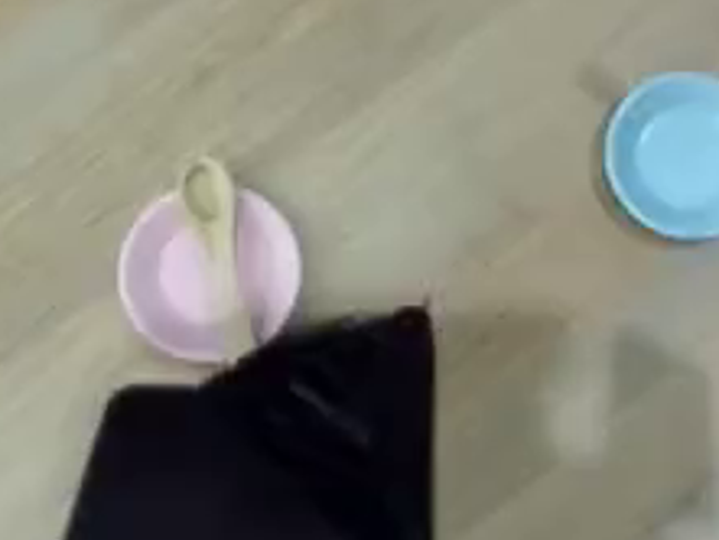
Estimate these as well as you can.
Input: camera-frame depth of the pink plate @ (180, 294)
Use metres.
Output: 0.532 m
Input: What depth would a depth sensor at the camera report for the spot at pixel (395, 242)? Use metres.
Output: 0.540 m
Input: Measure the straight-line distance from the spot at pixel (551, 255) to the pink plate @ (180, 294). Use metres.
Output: 0.169 m
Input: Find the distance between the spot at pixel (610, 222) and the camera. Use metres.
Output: 0.543 m
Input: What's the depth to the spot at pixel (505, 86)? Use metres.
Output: 0.551 m
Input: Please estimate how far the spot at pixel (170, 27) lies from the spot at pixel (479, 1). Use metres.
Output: 0.145 m
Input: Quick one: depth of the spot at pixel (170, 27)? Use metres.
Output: 0.553 m
